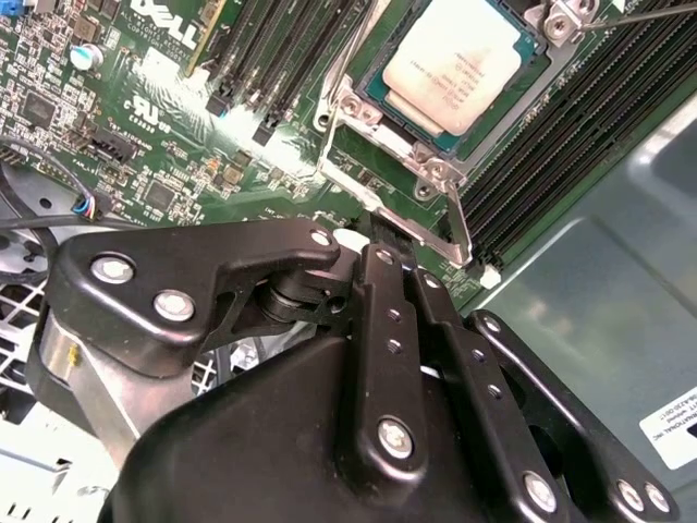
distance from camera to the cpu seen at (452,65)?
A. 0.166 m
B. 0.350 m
A. 0.166 m
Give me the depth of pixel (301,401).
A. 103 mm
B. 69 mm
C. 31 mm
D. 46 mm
B. 69 mm
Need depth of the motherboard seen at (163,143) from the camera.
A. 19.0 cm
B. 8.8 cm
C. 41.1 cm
A. 19.0 cm
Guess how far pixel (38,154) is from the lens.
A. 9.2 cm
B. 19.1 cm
B. 19.1 cm
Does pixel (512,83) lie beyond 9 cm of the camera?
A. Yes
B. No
A. Yes
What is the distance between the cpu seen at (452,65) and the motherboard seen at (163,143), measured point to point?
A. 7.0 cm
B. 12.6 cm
B. 12.6 cm
